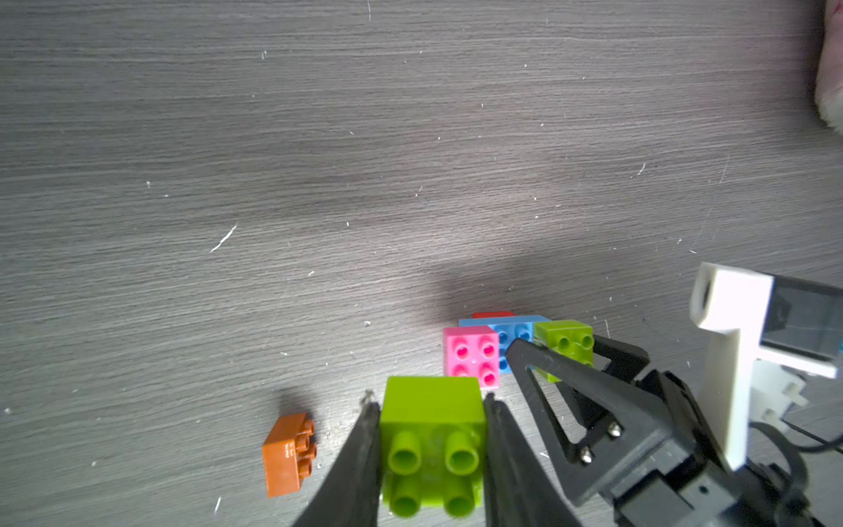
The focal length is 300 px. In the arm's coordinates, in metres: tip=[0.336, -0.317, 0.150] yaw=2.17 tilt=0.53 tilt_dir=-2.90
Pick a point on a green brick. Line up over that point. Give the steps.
Green brick: pixel (431, 416)
Spot straight below the gripper: (429, 421)
Error right in the image ≈ -0.003 m
Error up in the image ≈ 0.010 m
Image right, in the arm's axes = (cos(yaw), sin(yaw)) = (cos(2.17), sin(2.17)) = (-0.564, 0.826)
Image up, in the arm's axes = (-sin(yaw), cos(yaw)) = (-0.826, -0.564)
Move = error right × image right + error up × image up = -0.003 × (-0.564, 0.826) + 0.010 × (-0.826, -0.564) = (-0.007, -0.008) m
Target = tip + move = (0.336, -0.317) + (-0.007, -0.008) = (0.329, -0.325) m
Distance to move = √((-0.007)² + (-0.008)²) = 0.011 m
Already lined up (within 0.02 m)? 0.011 < 0.02, so yes
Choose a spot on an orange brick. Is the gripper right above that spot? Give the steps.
Orange brick: pixel (288, 447)
Spot straight below the gripper: (429, 421)
Error right in the image ≈ -0.068 m
Error up in the image ≈ -0.059 m
Image right, in the arm's axes = (cos(yaw), sin(yaw)) = (cos(2.17), sin(2.17)) = (-0.564, 0.826)
Image up, in the arm's axes = (-sin(yaw), cos(yaw)) = (-0.826, -0.564)
Move = error right × image right + error up × image up = -0.068 × (-0.564, 0.826) + (-0.059) × (-0.826, -0.564) = (0.087, -0.023) m
Target = tip + move = (0.336, -0.317) + (0.087, -0.023) = (0.423, -0.340) m
Distance to move = √(0.087² + (-0.023)²) = 0.090 m
Lined up (within 0.02 m)? 0.090 ≥ 0.02, so no
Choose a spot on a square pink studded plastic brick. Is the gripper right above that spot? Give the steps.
Square pink studded plastic brick: pixel (470, 344)
Spot straight below the gripper: (429, 421)
Error right in the image ≈ 0.038 m
Error up in the image ≈ 0.003 m
Image right, in the arm's axes = (cos(yaw), sin(yaw)) = (cos(2.17), sin(2.17)) = (-0.564, 0.826)
Image up, in the arm's axes = (-sin(yaw), cos(yaw)) = (-0.826, -0.564)
Move = error right × image right + error up × image up = 0.038 × (-0.564, 0.826) + 0.003 × (-0.826, -0.564) = (-0.024, 0.030) m
Target = tip + move = (0.336, -0.317) + (-0.024, 0.030) = (0.312, -0.287) m
Distance to move = √((-0.024)² + 0.030²) = 0.038 m
Lined up (within 0.02 m)? 0.038 ≥ 0.02, so no
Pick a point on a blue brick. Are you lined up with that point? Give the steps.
Blue brick: pixel (513, 328)
Spot straight below the gripper: (429, 421)
Error right in the image ≈ 0.077 m
Error up in the image ≈ 0.007 m
Image right, in the arm's axes = (cos(yaw), sin(yaw)) = (cos(2.17), sin(2.17)) = (-0.564, 0.826)
Image up, in the arm's axes = (-sin(yaw), cos(yaw)) = (-0.826, -0.564)
Move = error right × image right + error up × image up = 0.077 × (-0.564, 0.826) + 0.007 × (-0.826, -0.564) = (-0.049, 0.060) m
Target = tip + move = (0.336, -0.317) + (-0.049, 0.060) = (0.287, -0.257) m
Distance to move = √((-0.049)² + 0.060²) = 0.077 m
Lined up (within 0.02 m)? 0.077 ≥ 0.02, so no
